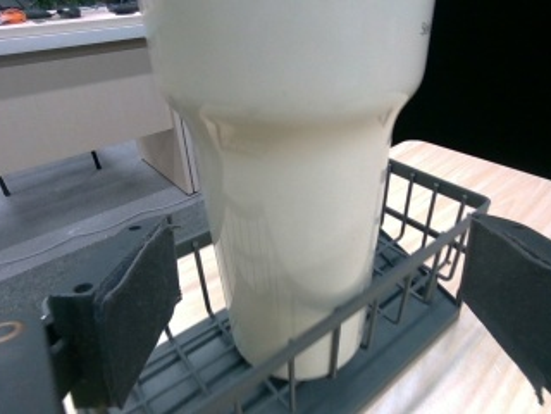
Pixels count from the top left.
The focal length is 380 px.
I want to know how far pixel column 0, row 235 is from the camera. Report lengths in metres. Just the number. 1.47
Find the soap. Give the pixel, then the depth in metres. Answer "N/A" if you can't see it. N/A
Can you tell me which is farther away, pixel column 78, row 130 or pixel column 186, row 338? pixel column 78, row 130
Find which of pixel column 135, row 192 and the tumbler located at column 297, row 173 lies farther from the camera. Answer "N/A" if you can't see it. pixel column 135, row 192
